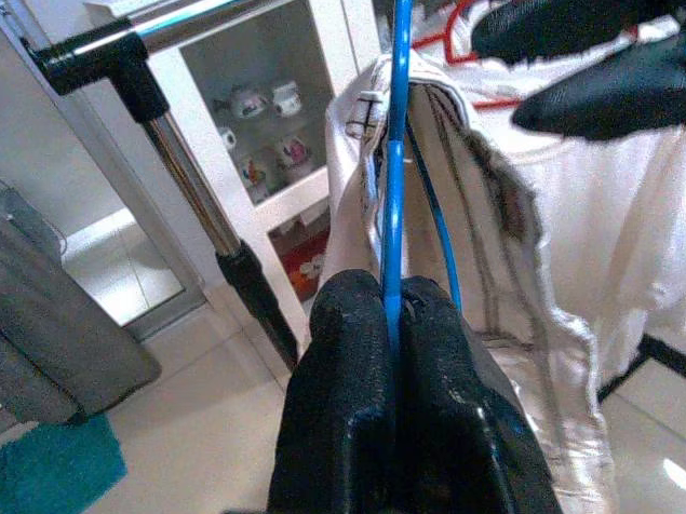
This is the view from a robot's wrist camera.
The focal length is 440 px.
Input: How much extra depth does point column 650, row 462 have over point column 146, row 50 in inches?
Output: About 22.5 in further away.
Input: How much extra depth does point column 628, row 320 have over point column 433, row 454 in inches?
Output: About 19.4 in further away.
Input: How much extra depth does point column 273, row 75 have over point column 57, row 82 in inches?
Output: About 26.7 in further away.
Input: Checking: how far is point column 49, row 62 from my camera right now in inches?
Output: Approximately 9.0 in.
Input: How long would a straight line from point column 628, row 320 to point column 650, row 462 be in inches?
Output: Best guess: 18.3 in.
